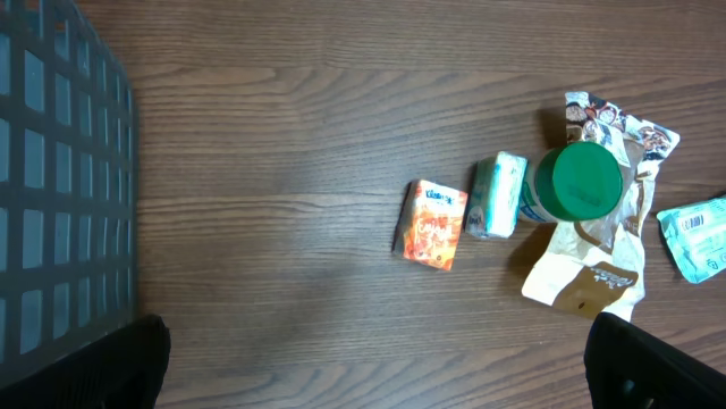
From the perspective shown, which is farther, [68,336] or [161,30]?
[161,30]

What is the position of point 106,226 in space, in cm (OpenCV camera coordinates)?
(-16.9, 1.4, 23.8)

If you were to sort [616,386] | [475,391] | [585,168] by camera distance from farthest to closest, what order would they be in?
[475,391], [585,168], [616,386]

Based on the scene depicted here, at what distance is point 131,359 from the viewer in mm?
78

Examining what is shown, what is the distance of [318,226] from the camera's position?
34.8 cm

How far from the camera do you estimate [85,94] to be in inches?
8.39

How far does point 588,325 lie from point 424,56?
0.33 m

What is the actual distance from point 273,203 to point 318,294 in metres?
0.09

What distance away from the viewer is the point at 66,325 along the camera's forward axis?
0.19 metres

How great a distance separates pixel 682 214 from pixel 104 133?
0.53m

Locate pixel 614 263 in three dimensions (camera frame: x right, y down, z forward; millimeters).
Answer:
(235, 54, 344)

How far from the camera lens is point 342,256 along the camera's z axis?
13.77 inches

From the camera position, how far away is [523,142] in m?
0.39

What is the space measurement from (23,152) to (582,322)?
1.511 feet

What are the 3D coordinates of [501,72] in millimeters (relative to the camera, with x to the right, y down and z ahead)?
(145, -141, 389)

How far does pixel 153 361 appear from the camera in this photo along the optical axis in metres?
0.09

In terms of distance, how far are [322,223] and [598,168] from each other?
0.24 meters

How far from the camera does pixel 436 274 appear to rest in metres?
0.36

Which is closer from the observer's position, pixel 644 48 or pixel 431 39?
pixel 431 39

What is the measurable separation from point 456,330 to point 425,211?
0.12 m

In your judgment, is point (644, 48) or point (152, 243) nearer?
point (152, 243)

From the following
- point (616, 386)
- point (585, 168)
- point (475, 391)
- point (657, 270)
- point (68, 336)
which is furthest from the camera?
point (657, 270)

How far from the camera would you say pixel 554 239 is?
13.26 inches
